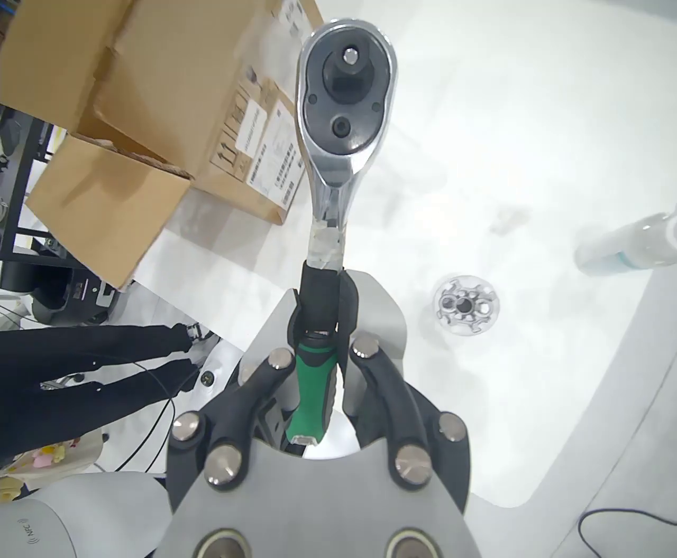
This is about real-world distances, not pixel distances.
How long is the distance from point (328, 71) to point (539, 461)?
390mm

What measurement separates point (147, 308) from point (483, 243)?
1.62 meters

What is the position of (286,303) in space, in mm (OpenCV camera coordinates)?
(-21, 10, 116)

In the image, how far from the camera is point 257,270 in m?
0.41

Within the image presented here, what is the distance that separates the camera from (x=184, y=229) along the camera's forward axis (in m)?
0.46

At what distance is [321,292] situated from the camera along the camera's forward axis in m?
0.12

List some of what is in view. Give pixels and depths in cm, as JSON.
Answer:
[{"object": "box", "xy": [133, 104], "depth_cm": 14.9}, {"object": "white table", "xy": [502, 132], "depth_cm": 28.3}, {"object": "chrome ratchet wrench", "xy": [345, 101], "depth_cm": 8.9}, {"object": "small round metal socket holder", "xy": [465, 305], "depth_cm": 25.1}]

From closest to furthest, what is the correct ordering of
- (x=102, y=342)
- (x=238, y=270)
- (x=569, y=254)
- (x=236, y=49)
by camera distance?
(x=236, y=49), (x=569, y=254), (x=238, y=270), (x=102, y=342)

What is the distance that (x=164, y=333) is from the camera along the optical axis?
1.04m

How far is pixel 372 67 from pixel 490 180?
0.885 feet

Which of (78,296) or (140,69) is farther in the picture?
(78,296)

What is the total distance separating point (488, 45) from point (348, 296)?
1.318 feet

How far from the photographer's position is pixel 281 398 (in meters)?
0.08

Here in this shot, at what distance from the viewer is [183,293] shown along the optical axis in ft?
1.52

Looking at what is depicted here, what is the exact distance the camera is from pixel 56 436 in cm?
66.3

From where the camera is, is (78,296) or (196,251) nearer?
(196,251)

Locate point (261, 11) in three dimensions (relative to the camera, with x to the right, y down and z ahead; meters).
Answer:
(-0.063, -0.243, 0.206)

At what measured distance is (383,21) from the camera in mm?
336
